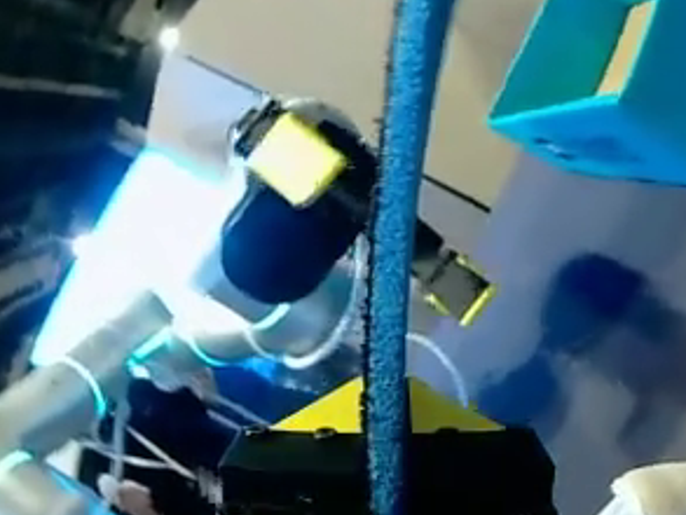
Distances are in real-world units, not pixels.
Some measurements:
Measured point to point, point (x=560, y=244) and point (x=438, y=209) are 131 cm apart.
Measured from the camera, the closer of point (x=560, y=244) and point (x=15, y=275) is point (x=560, y=244).
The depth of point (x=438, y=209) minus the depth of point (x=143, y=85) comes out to -357 cm.
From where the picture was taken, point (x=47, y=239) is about 539 cm away.
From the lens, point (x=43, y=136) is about 466 cm away.
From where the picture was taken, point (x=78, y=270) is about 179 cm away.
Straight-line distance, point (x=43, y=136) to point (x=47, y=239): 136 cm.
